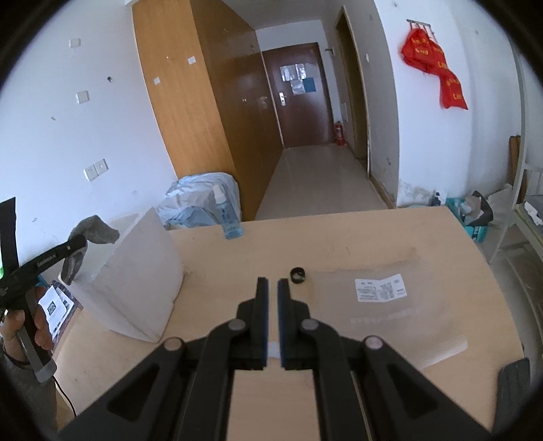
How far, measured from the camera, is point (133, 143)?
118.2 centimetres

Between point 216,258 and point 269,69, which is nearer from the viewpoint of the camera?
point 216,258

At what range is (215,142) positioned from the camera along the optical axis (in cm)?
148.1

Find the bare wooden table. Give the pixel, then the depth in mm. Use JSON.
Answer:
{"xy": [339, 237], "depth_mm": 387}

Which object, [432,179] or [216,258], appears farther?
[432,179]

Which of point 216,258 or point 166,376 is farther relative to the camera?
point 216,258

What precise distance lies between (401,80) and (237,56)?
5.660 feet

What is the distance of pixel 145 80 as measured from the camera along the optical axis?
1.16m

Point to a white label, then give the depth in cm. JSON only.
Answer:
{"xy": [380, 288], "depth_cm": 26.8}

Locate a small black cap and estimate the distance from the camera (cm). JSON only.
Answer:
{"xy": [298, 274], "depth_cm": 32.4}

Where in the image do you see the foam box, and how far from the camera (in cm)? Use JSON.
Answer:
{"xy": [143, 282], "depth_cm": 26.6}

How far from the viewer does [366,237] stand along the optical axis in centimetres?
36.8

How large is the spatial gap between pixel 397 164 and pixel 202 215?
142.7 centimetres

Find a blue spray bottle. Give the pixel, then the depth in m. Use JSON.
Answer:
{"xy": [228, 217], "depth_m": 0.437}

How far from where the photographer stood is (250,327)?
0.246ft

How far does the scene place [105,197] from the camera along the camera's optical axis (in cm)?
97.8

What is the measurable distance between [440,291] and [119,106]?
72.24 inches

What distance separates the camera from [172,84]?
119.1 centimetres

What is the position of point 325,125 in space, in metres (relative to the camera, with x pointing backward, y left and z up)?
(-3.393, -0.983, 1.947)

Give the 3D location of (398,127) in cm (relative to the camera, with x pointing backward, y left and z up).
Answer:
(-108.4, -85.4, 69.4)

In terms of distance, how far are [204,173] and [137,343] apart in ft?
5.17

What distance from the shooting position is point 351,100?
214.2 cm
